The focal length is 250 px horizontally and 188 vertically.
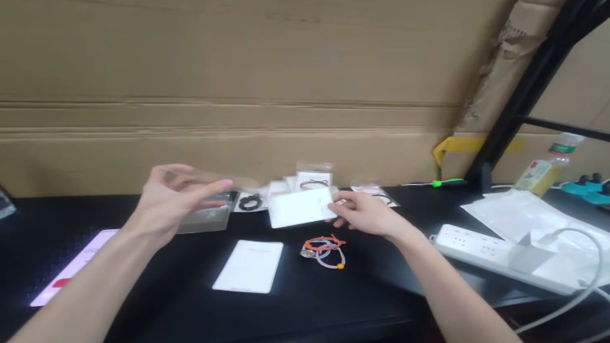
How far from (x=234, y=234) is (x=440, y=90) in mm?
544

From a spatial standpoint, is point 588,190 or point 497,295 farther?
point 588,190

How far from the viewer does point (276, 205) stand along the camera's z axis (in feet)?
1.36

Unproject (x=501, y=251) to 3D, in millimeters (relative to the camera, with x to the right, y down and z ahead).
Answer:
(298, 158, 341)

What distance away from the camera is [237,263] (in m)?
0.34

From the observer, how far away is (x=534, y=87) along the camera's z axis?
0.50 meters

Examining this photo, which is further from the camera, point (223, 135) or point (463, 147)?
point (463, 147)

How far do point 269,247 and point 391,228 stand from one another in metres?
0.19

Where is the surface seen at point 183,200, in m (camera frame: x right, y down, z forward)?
(-0.141, 0.047, 0.301)

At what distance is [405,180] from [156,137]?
20.98 inches

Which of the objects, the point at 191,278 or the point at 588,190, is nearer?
the point at 191,278

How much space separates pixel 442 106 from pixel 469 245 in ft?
1.27

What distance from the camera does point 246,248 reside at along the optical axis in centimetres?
37.0

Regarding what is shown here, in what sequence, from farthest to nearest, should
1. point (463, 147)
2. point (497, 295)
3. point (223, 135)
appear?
point (463, 147), point (223, 135), point (497, 295)

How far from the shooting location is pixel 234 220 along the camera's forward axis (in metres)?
0.45

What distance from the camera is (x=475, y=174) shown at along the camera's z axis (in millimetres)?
609

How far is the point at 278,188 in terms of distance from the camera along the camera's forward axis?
1.719 ft

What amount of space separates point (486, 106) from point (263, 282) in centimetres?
60.0

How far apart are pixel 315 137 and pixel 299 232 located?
26.0 cm

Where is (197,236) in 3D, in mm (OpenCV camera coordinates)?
(-172, 138, 398)

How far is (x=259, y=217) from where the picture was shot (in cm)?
45.7

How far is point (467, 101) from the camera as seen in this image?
0.55 m

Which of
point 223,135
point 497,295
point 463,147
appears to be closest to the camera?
point 497,295
